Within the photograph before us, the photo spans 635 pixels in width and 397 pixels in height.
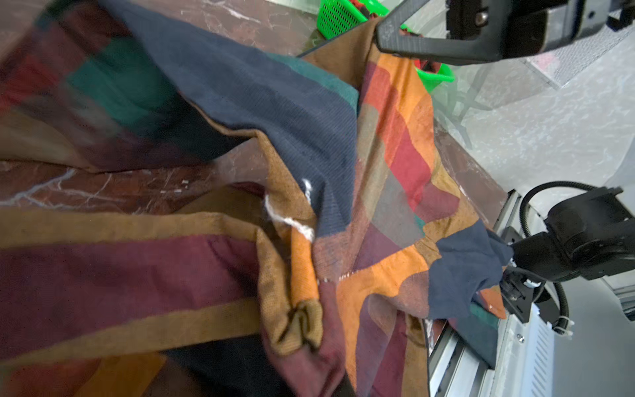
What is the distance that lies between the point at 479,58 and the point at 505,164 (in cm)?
60.9

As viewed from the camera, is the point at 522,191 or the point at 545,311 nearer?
the point at 545,311

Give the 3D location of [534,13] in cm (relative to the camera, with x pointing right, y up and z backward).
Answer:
(12.1, 9.6, -12.4)

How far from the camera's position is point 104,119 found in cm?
15.4

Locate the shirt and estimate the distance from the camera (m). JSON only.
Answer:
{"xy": [309, 137], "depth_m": 0.110}

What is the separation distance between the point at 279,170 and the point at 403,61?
0.477 ft

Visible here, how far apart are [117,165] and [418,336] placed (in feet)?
1.043

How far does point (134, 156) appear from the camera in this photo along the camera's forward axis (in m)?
0.189

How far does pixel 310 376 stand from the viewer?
6.2 centimetres

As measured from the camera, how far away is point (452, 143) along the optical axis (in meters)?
0.590

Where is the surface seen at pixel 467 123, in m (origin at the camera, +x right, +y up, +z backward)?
(0.433, 0.199, -0.637)

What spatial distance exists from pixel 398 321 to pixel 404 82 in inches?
8.24

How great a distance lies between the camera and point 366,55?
166 millimetres

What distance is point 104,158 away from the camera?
0.181 meters

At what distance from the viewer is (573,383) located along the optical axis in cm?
29.6

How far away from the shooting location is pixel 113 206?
0.588ft

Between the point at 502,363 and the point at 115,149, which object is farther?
the point at 502,363

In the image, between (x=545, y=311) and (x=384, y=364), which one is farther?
(x=545, y=311)
